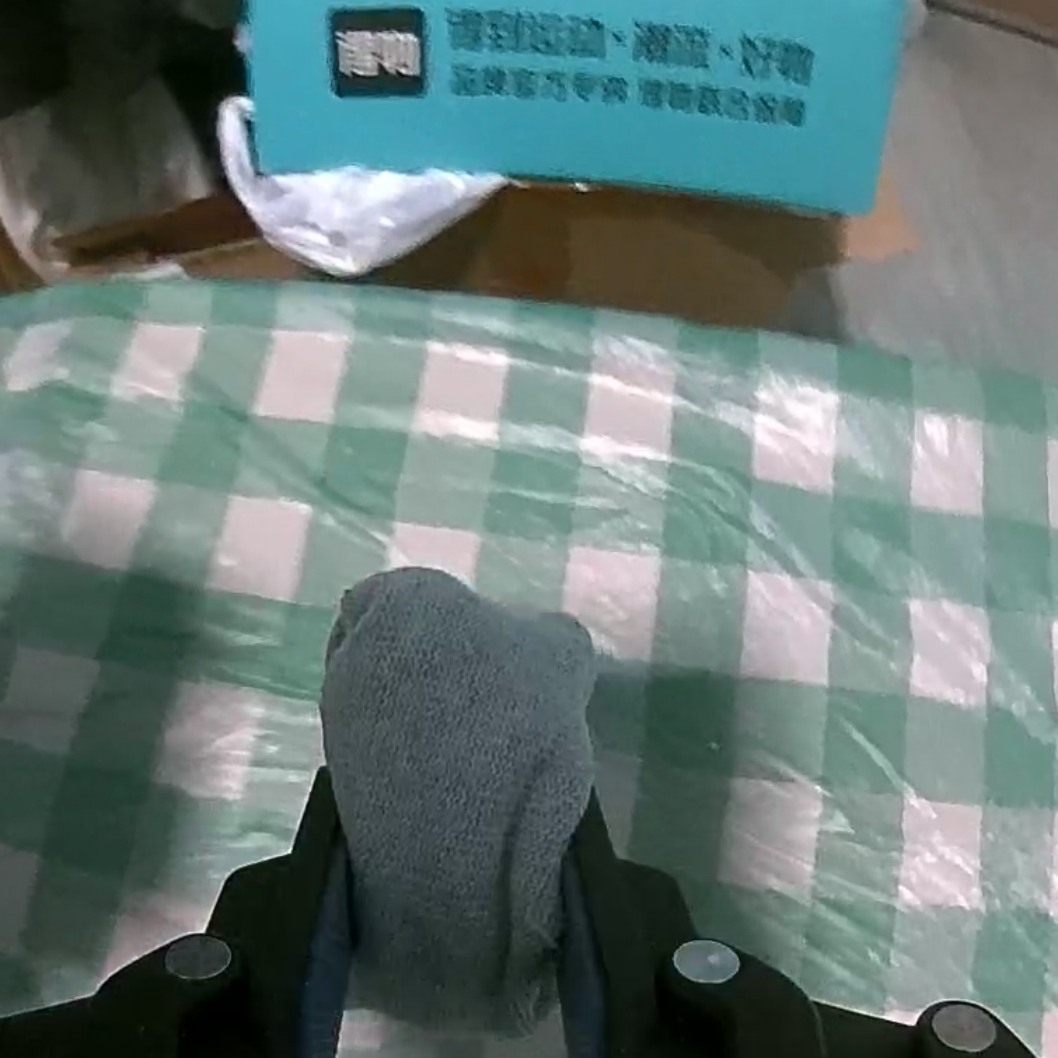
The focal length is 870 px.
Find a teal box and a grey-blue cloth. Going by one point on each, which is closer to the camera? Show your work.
Teal box: at (547, 59), depth ~ 37.6 cm
Grey-blue cloth: at (454, 704), depth ~ 10.5 cm
Compare the depths: 10.5 < 37.6
Answer: grey-blue cloth
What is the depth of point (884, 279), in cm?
79.6
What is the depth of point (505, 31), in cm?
36.7
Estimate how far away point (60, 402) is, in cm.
30.6
